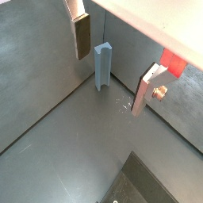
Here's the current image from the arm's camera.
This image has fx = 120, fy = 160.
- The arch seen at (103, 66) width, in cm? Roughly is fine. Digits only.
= 4
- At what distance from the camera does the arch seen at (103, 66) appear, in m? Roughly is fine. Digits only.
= 0.34
